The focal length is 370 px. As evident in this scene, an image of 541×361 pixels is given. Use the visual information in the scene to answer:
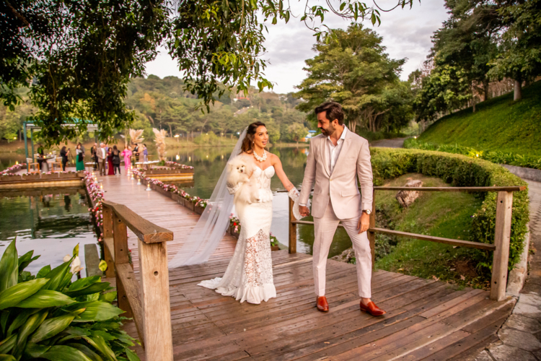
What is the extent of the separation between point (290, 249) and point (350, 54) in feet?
91.0

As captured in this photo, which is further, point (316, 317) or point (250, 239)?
point (250, 239)

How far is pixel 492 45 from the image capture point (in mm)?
24891

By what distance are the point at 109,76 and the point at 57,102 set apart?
2.47ft

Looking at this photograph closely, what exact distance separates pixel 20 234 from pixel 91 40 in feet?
24.0

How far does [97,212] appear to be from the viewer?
9266 mm

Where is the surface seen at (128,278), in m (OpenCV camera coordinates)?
(-1.05, 0.72, 2.74)

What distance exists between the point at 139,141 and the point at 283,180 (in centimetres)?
2730

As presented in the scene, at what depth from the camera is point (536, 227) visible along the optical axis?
20.2 ft

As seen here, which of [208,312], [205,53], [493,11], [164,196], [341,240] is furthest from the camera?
[493,11]

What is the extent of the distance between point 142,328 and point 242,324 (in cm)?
110

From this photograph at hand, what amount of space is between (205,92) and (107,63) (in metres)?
1.32

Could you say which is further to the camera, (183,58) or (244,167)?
(183,58)

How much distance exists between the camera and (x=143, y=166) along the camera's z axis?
76.9 feet

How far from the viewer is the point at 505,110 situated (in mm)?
21422

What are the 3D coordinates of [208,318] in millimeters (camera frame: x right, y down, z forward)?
(-531, 1188, 3197)

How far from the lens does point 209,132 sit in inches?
3063

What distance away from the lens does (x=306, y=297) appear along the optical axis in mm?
3643

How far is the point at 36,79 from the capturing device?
5.17 meters

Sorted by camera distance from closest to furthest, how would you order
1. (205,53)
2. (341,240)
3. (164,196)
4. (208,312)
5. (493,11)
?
(208,312) < (205,53) < (341,240) < (164,196) < (493,11)

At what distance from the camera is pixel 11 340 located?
1.62m

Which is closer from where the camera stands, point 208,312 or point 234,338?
point 234,338

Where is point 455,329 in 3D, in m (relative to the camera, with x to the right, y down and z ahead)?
(1.42, 1.14, 2.85)
